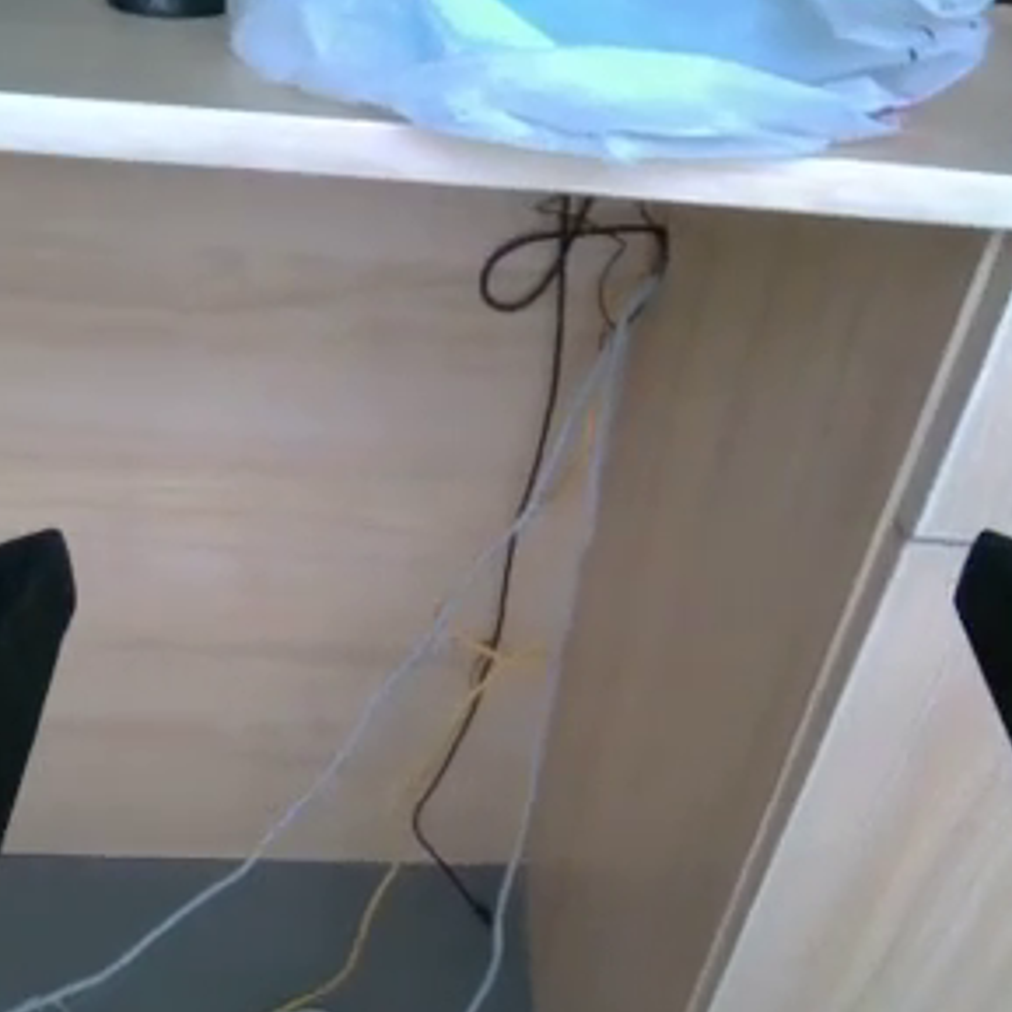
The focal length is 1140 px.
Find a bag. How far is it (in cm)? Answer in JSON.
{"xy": [618, 43], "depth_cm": 34.0}
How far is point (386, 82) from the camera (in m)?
0.347
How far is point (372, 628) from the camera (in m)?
1.072
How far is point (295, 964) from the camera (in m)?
1.177
